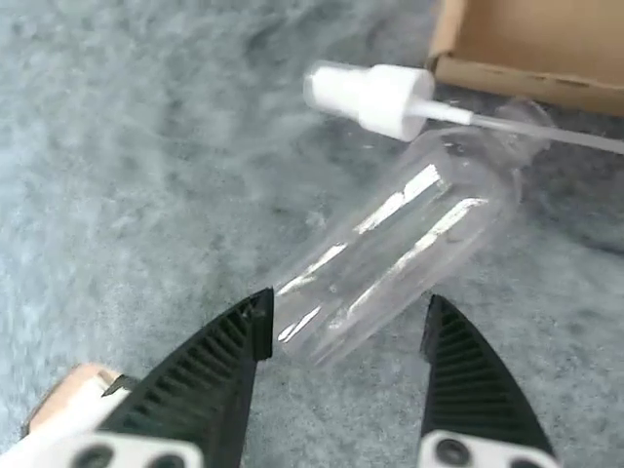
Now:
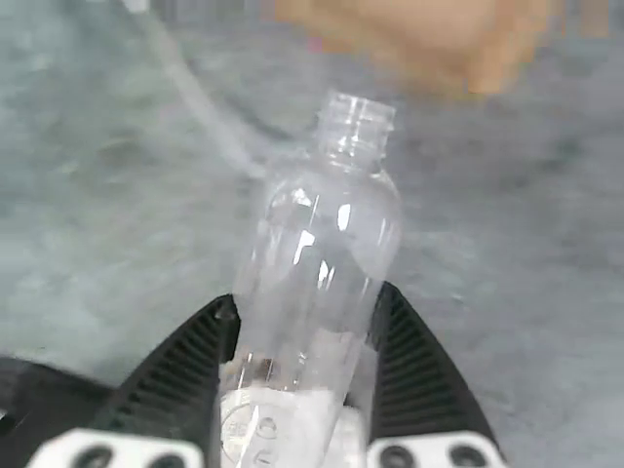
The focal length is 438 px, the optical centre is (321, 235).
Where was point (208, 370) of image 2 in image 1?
on the gripper
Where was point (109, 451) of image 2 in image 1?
on the gripper
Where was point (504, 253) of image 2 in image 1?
out of view
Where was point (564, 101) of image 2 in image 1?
out of view
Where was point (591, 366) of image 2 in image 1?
out of view
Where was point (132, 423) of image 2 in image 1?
on the gripper
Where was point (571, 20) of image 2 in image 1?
out of view
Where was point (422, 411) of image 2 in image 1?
on the gripper
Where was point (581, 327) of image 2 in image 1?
out of view
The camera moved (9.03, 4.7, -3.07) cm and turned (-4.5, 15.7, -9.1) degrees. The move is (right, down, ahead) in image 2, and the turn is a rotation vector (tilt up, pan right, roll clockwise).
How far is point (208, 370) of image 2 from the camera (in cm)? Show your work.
In image 1: it moves with the camera, so can't triangulate
Depth: about 10.0 cm
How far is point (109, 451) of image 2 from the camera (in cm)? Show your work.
In image 1: it moves with the camera, so can't triangulate
Depth: about 7.2 cm
